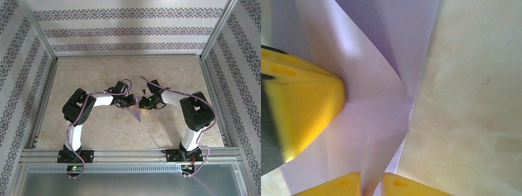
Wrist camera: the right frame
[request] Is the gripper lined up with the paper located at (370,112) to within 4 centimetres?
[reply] yes
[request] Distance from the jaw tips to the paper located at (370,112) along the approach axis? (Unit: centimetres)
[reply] 2
